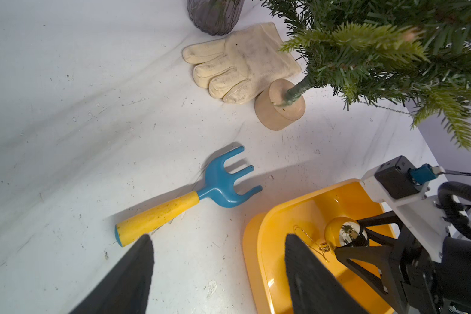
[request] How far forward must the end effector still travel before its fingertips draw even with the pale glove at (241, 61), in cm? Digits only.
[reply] 34.6
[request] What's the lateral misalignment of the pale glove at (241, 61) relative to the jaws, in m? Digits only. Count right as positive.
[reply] 0.036
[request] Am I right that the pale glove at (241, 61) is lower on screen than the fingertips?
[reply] no
